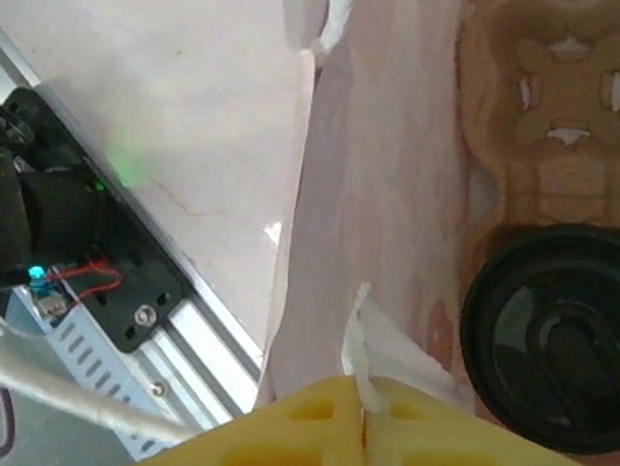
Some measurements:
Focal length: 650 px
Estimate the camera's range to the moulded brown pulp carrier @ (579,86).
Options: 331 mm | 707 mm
331 mm
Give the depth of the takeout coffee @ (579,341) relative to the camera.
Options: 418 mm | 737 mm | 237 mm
237 mm
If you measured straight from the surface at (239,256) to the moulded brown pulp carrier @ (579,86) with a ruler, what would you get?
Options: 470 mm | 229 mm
229 mm
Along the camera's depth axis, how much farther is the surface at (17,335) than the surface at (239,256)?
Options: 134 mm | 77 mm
77 mm
